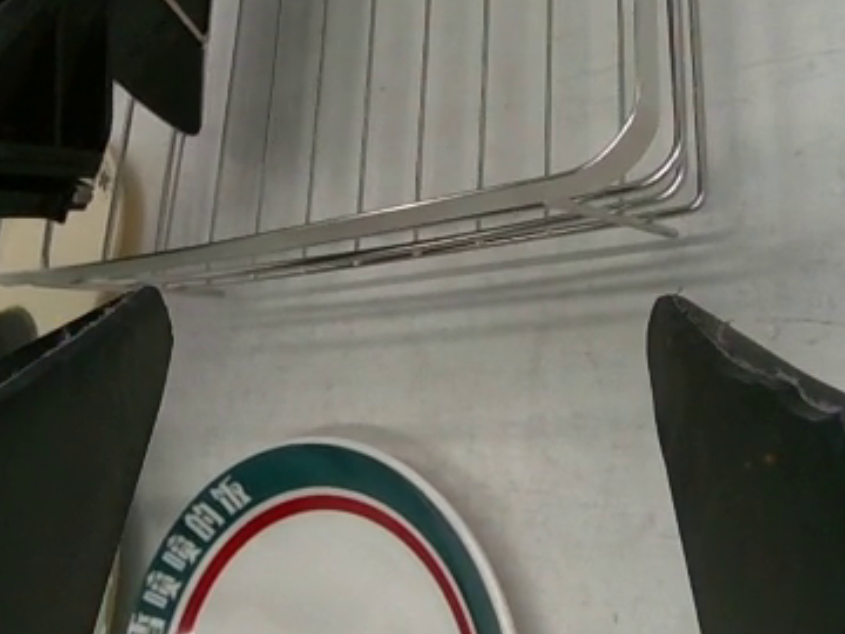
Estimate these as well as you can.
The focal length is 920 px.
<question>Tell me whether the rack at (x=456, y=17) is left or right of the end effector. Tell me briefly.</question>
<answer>Right, no doubt.</answer>
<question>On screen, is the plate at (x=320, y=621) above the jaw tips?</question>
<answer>No.</answer>
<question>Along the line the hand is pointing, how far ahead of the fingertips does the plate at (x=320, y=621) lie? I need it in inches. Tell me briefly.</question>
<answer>Looks like 1 in.</answer>
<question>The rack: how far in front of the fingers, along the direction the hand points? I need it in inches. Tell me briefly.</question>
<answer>10 in forward.</answer>
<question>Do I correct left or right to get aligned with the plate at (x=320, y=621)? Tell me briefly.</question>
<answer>Left!</answer>
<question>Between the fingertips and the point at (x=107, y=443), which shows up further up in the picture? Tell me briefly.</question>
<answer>In the picture, the fingertips appear further up.</answer>
